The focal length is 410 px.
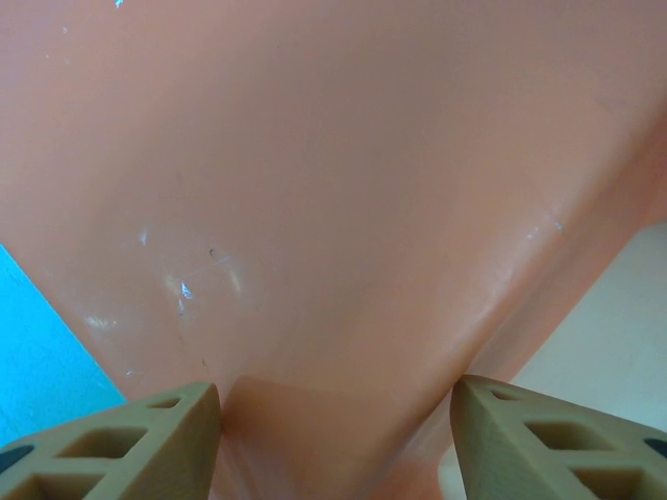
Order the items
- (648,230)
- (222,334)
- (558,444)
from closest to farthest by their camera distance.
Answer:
(558,444) < (222,334) < (648,230)

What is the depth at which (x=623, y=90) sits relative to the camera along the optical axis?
0.076 m

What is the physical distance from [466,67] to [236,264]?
2.72 inches

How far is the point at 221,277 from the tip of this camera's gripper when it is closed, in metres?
0.040

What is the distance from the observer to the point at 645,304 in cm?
12.5

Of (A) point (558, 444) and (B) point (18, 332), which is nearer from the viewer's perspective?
(A) point (558, 444)

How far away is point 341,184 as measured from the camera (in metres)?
0.092

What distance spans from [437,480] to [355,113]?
0.127 meters

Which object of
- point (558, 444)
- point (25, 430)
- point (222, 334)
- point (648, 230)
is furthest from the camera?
point (25, 430)

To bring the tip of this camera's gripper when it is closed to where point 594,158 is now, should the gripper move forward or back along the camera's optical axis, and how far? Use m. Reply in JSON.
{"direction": "back", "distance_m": 0.017}

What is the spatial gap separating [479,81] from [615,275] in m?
0.086

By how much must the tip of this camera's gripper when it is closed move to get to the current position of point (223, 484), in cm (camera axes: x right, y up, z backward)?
(-2.7, -2.5, -0.7)

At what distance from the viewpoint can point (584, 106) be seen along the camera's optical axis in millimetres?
78

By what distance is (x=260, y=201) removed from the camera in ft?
0.328

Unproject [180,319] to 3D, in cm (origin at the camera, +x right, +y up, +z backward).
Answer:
(-3.9, -1.9, -10.8)

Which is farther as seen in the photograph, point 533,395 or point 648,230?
point 648,230

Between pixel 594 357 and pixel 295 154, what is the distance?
113 mm

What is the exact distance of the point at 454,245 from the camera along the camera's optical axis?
83mm

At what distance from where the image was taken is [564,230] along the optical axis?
7.9 centimetres

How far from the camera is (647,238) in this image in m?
0.126

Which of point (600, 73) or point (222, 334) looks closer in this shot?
point (600, 73)

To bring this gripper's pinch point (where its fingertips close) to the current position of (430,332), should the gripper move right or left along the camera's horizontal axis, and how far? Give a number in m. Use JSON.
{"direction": "right", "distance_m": 0.020}

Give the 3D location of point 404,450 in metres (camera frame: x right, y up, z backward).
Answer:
(0.017, -0.045, -0.089)

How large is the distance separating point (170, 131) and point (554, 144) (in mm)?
96

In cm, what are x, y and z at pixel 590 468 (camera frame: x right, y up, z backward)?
(3.7, -3.2, -5.8)

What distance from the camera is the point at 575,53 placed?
79 mm

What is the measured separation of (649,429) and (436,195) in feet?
0.177
